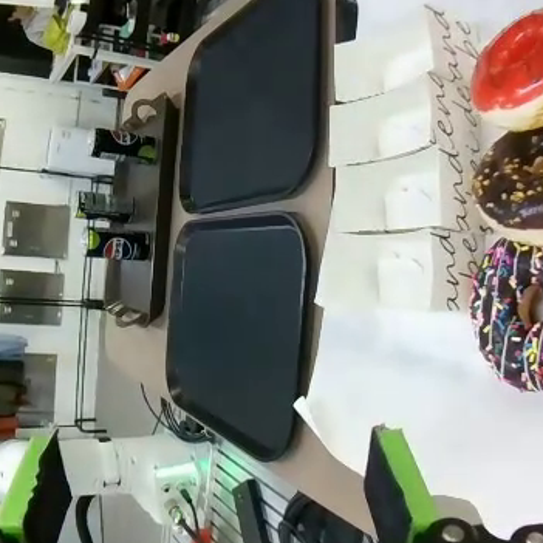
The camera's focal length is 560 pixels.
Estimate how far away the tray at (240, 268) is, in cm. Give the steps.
Physical size ≈ 27.3 cm
Edges: (234, 442), (238, 216)
Size in pixels = √((238 − 234)² + (442 − 216)²) = 226 px
Distance from the camera = focal length × physical size / size in pixels = 560 × 27.3 / 226 = 67.6 cm
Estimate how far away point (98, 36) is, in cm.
235.7
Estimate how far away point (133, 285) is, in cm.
103.2
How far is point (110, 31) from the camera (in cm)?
240.9
